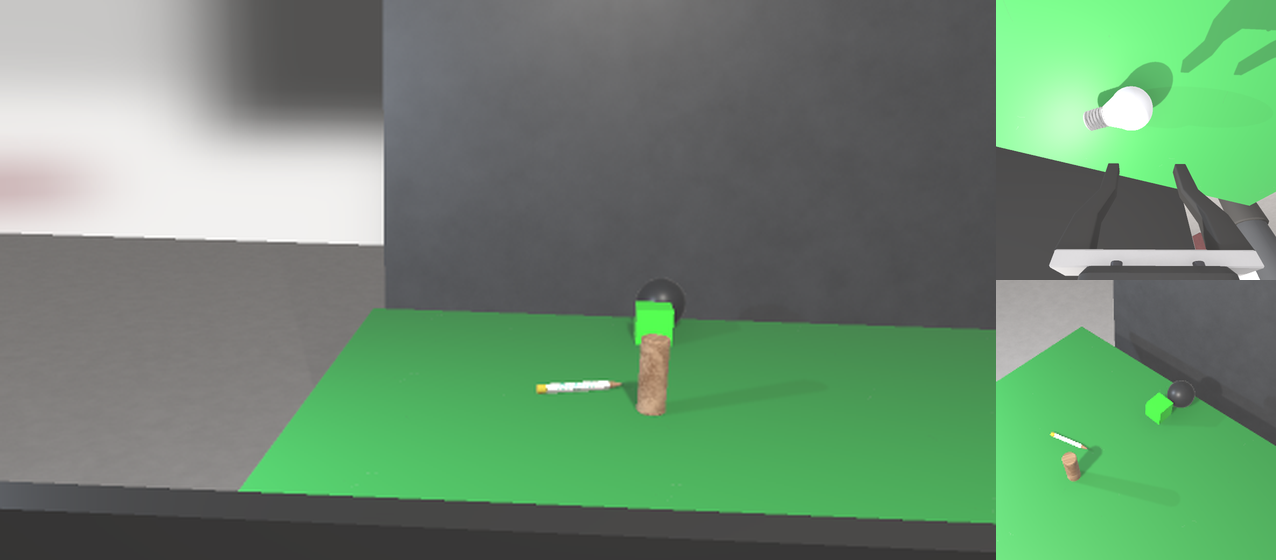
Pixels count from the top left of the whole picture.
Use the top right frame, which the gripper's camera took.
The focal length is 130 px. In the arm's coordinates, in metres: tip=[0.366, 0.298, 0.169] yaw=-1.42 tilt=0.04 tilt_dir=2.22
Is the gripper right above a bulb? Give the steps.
Bulb: pixel (1122, 111)
Where the gripper would land: (1144, 114)
Offset right in the picture: about -0.025 m
Offset up in the picture: about 0.028 m
Picture right, in the arm's axes = (cos(yaw), sin(yaw)) = (cos(-1.42), sin(-1.42)) = (0.150, -0.989)
Picture up, in the arm's axes = (-sin(yaw), cos(yaw)) = (0.989, 0.150)
Move = offset right * picture right + offset up * picture up = -0.025 * (0.150, -0.989) + 0.028 * (0.989, 0.150) = (0.024, 0.029) m
Goal = tip + move = (0.366, 0.298) + (0.024, 0.029) = (0.390, 0.327) m
Distance to move = sqrt(0.024^2 + 0.029^2) = 0.038 m
Lined up (within 0.02 m)? 0.038 >= 0.02, so no
